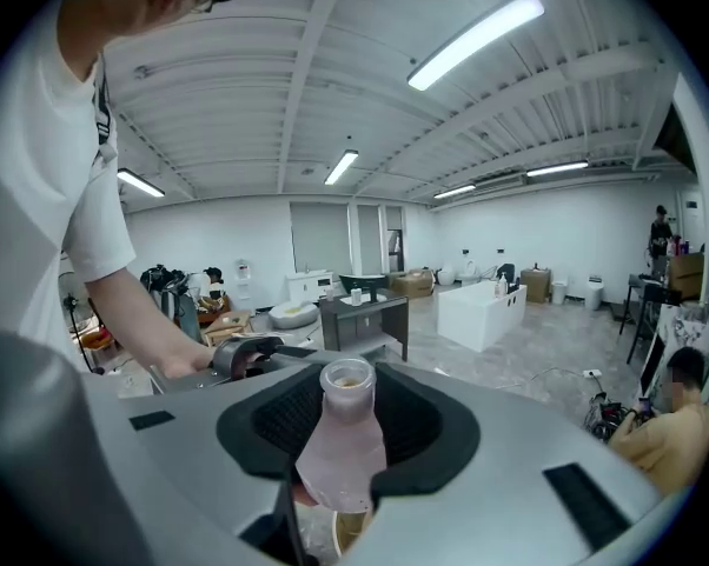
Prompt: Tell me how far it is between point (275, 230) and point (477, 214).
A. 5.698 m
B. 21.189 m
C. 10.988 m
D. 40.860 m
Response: A

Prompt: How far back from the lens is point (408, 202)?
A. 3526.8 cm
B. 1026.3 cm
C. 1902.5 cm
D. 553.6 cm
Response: D

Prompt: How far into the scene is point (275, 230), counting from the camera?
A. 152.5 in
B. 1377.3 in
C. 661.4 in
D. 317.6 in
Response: A

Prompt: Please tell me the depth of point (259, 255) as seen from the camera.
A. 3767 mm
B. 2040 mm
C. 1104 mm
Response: A

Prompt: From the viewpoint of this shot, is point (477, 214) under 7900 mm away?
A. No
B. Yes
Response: B

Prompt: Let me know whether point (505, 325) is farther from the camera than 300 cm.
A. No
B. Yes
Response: A

